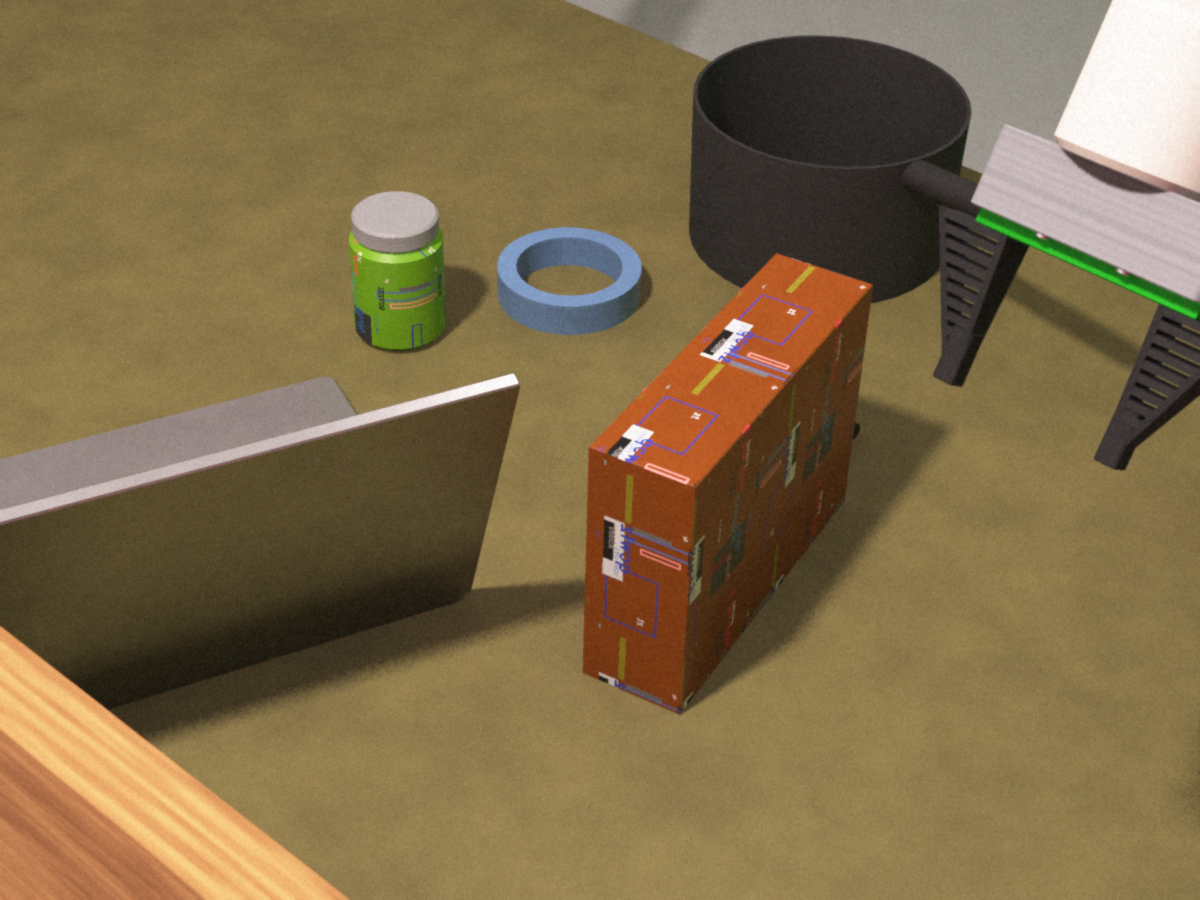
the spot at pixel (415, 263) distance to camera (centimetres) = 132
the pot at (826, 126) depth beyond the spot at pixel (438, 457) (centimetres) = 53
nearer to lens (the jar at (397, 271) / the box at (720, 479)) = box
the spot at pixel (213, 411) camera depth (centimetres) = 128
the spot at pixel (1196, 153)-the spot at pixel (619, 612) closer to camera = spot at pixel (1196, 153)
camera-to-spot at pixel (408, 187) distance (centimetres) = 153
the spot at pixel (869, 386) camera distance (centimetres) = 134
